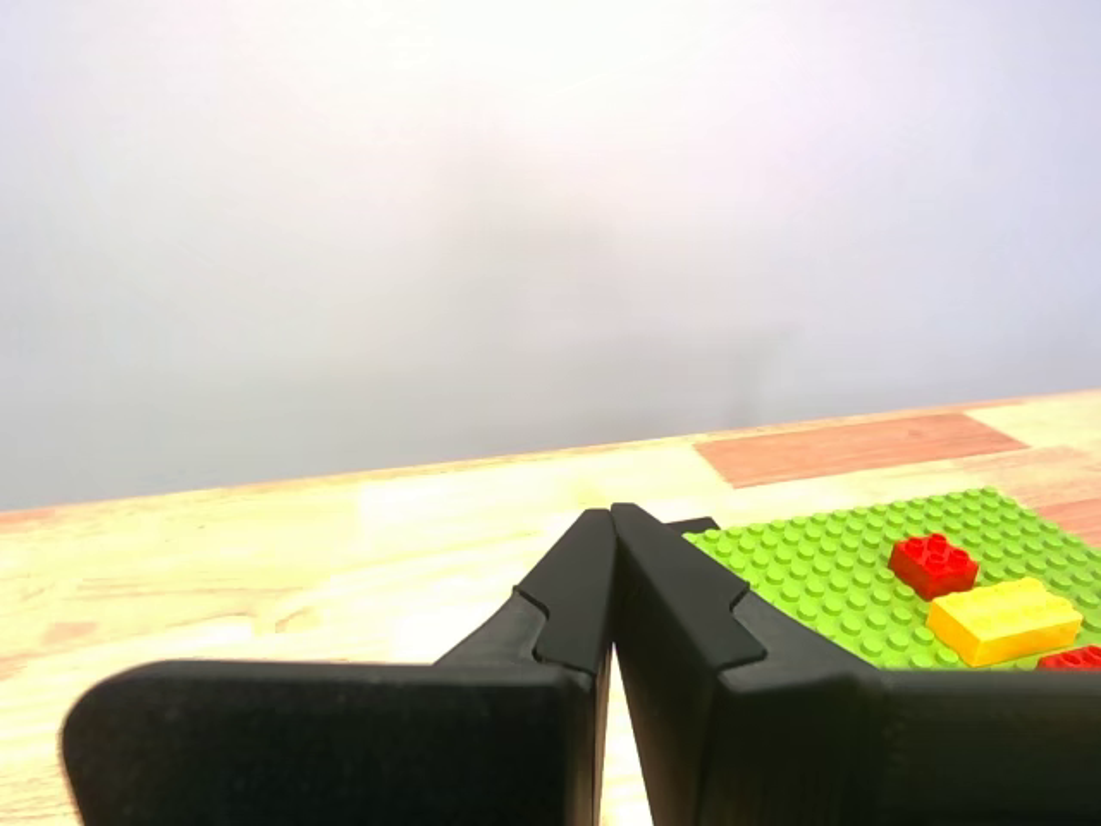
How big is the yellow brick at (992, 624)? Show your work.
Real size: about 6.5 cm
Edges: (939, 636), (1072, 607)
Apparent size = sqrt((1072 - 939)^2 + (636 - 607)^2) = 136 px
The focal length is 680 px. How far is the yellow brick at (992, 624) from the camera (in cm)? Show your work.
Depth = focal length * real size / apparent size = 680 * 6.5 / 136 = 32.5 cm
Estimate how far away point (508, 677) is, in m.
0.035
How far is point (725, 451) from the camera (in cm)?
54.9
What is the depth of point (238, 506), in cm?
46.7
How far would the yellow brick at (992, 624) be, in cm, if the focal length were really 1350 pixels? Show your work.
Depth = focal length * real size / apparent size = 1350 * 6.5 / 136 = 64.5 cm
